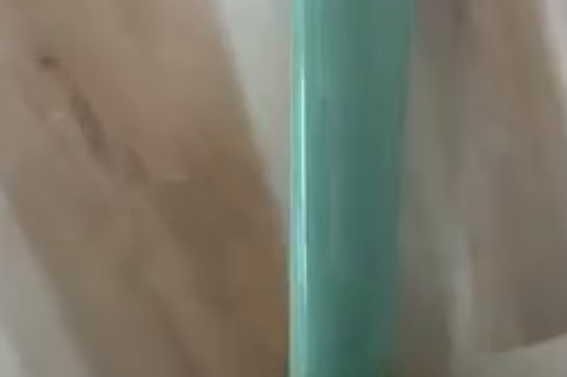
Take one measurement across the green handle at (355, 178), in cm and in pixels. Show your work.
Actual size ≈ 1.4 cm
Edge pixels: (292, 178), (399, 179)
Size in pixels = √((399 − 292)² + (179 − 178)²) = 107 px
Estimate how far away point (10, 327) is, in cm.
10.4
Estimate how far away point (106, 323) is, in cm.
10.3
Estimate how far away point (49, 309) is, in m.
0.10
